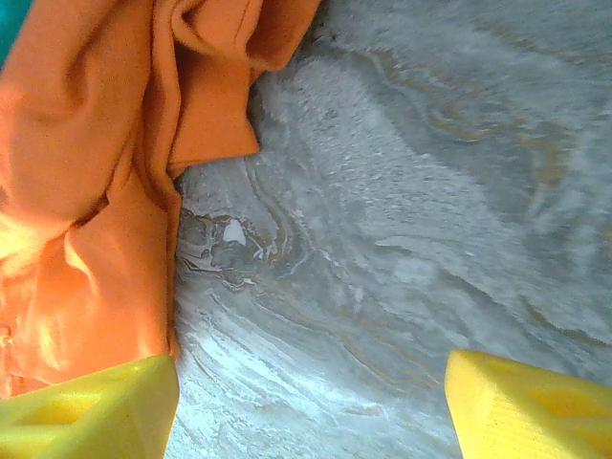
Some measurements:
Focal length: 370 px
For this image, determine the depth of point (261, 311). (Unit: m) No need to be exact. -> 0.26 m
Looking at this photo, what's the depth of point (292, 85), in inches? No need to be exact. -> 10 in
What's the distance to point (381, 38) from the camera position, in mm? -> 219 mm
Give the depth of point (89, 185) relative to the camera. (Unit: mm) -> 266 mm
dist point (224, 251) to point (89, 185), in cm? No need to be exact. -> 11 cm
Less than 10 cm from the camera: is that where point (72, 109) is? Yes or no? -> no
